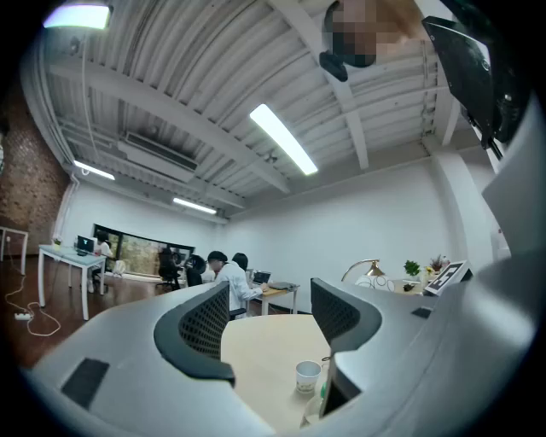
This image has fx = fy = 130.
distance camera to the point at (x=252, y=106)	141.5 centimetres
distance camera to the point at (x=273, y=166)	261.0 centimetres
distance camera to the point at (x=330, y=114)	144.5 centimetres
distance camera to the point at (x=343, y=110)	113.5 centimetres
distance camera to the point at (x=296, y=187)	294.2 centimetres
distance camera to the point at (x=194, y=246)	430.4 centimetres
